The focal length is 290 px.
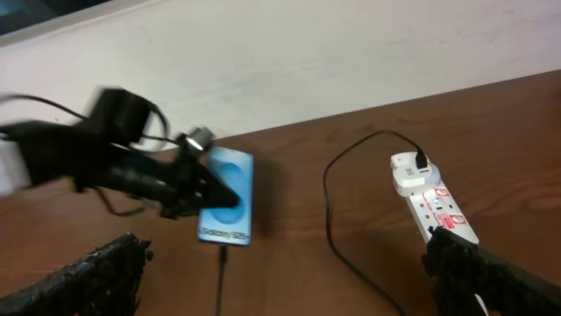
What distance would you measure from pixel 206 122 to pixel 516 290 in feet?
2.397

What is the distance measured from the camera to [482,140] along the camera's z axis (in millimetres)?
542

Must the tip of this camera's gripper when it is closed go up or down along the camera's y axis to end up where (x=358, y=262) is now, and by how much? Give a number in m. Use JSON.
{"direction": "down", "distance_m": 0.125}

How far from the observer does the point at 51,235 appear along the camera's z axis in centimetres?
67.9

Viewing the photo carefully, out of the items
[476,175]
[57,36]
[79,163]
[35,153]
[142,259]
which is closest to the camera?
[142,259]

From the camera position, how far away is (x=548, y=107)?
55.9 centimetres

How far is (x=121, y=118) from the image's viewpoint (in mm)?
355

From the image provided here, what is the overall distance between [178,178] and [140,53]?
40.8 centimetres

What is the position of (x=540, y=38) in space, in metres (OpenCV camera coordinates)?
(0.557, -0.252, 0.600)

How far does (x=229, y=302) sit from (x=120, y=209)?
0.400 m

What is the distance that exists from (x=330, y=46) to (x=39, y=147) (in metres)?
0.537

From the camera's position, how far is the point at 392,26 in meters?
0.588

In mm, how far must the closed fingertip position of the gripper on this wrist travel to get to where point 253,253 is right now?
423

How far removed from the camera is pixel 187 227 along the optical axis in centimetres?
58.1

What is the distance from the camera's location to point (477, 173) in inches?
19.33

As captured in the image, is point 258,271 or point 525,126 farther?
point 525,126

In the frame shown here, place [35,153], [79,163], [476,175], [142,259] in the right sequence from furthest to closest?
[476,175] > [79,163] > [35,153] > [142,259]

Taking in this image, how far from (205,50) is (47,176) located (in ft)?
1.406

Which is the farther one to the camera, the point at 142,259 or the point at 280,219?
the point at 280,219

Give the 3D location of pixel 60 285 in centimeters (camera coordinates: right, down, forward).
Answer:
(-4.9, 2.9, 6.3)

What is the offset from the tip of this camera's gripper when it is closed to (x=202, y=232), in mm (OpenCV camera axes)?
(-101, 65, 285)

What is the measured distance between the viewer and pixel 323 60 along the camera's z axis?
633 millimetres

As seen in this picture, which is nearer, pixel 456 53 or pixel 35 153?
pixel 35 153

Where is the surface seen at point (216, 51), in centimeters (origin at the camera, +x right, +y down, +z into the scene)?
(-13.6, -23.2, 62.3)

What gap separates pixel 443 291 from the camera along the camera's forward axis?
0.087 meters

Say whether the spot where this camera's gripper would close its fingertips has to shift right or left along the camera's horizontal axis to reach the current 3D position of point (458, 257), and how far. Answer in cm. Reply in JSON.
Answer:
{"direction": "right", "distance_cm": 5.1}

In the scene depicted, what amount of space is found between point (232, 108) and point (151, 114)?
336 millimetres
